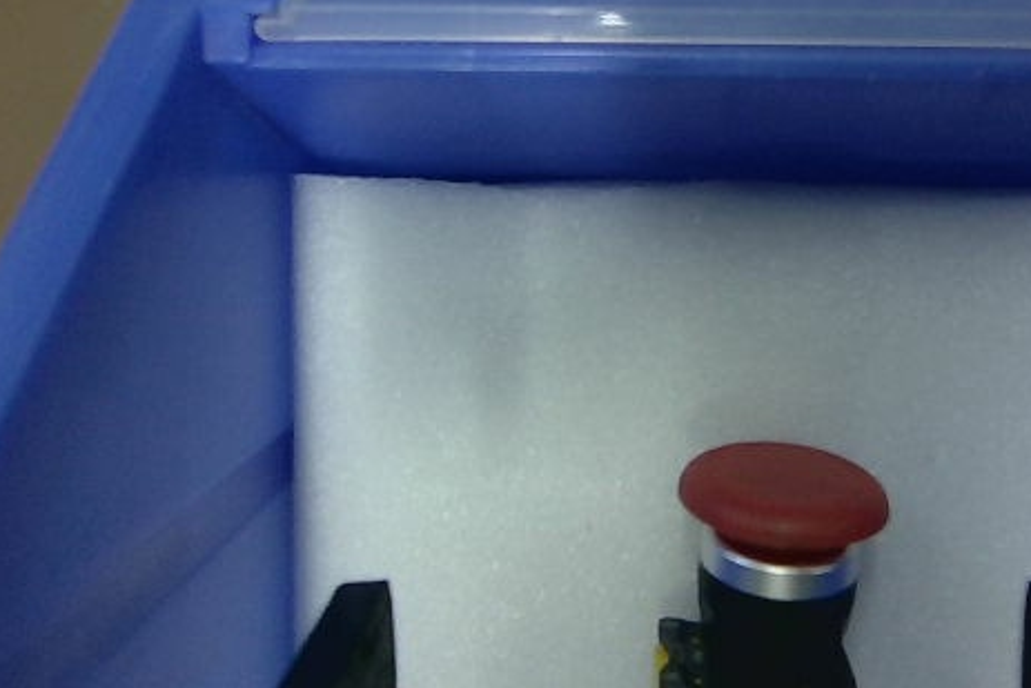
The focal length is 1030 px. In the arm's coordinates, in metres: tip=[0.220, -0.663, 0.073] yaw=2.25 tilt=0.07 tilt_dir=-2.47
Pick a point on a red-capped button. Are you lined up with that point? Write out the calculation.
Red-capped button: at (789, 504)
Going straight down, the gripper lands at: (709, 546)
Gap right in the picture ≈ 0.014 m
Gap up in the picture ≈ 0.009 m
Picture right, in the arm's axes = (cos(yaw), sin(yaw)) = (cos(2.25), sin(2.25)) = (-0.628, 0.778)
Picture up, in the arm's axes = (-sin(yaw), cos(yaw)) = (-0.778, -0.628)
Move = gap right × picture right + gap up × picture up = 0.014 × (-0.628, 0.778) + 0.009 × (-0.778, -0.628) = (-0.016, 0.005) m
New position = tip + move = (0.220, -0.663) + (-0.016, 0.005) = (0.204, -0.658) m
Length of the move = √((-0.016)² + 0.005²) = 0.017 m
Lined up (within 0.02 m)? 0.017 < 0.02, so yes
